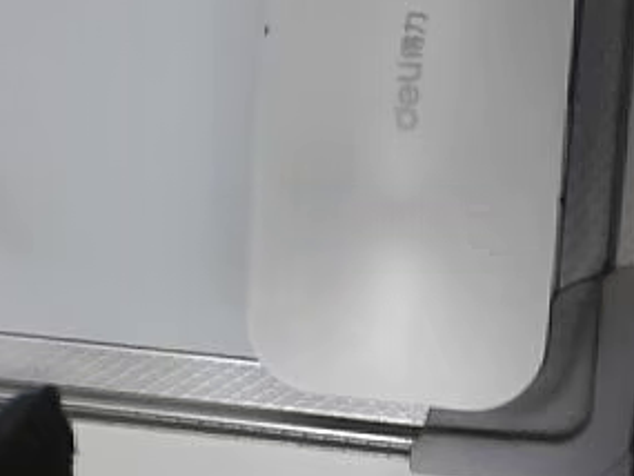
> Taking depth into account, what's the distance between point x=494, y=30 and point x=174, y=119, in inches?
Straight-line distance, point x=494, y=30 to point x=174, y=119: 3.2 in.
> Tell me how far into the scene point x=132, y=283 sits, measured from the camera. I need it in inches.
The camera is separated from point x=132, y=283 by 10.2 in.
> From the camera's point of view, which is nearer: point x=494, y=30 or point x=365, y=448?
Checking point x=494, y=30 against point x=365, y=448, the one with less depth is point x=494, y=30.
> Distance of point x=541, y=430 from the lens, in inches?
Point x=541, y=430 appears at a camera distance of 9.3 in.
